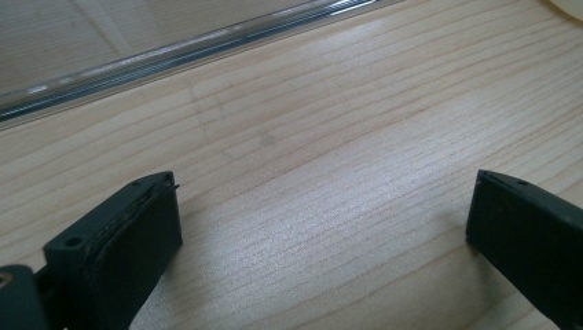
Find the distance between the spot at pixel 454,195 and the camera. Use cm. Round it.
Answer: 10 cm
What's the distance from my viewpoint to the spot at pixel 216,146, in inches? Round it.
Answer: 4 in
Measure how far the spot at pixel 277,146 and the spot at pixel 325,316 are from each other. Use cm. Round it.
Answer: 6 cm
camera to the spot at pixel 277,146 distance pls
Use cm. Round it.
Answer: 11 cm
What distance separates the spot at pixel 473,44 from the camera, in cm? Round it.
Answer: 13 cm
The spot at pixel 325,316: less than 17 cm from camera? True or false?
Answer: true
